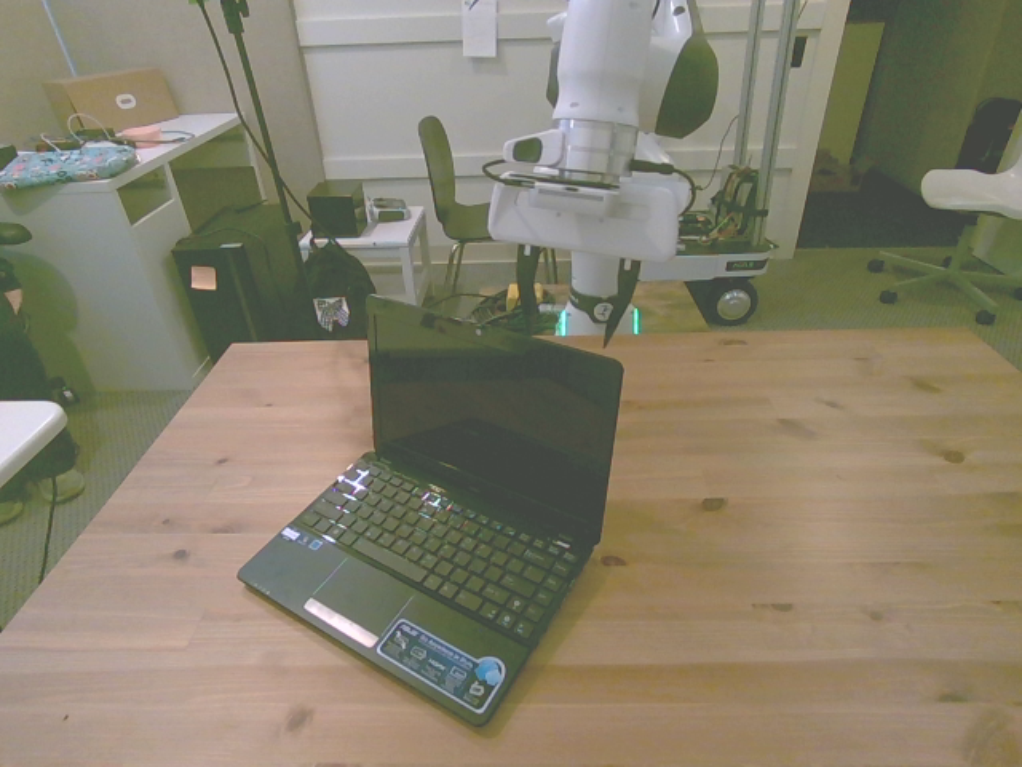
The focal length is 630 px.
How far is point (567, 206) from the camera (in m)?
0.636
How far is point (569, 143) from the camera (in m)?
0.593
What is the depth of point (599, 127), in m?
0.580
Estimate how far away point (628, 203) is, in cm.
61.5
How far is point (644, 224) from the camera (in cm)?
61.3
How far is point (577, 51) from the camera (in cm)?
57.0
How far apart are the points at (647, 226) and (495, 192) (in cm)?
15.9
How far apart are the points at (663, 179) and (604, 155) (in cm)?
6.6
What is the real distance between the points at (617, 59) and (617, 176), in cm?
10.3
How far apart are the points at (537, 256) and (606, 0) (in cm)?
23.8
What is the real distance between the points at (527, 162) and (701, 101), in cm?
19.6
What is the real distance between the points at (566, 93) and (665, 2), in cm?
24.0
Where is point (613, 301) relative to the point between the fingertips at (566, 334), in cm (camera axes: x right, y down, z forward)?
4.6, -3.2, -3.9
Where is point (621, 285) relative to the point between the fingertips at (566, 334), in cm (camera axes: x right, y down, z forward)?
5.3, -4.7, -4.6
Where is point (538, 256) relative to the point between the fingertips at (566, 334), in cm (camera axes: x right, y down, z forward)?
-3.1, -8.2, -2.2
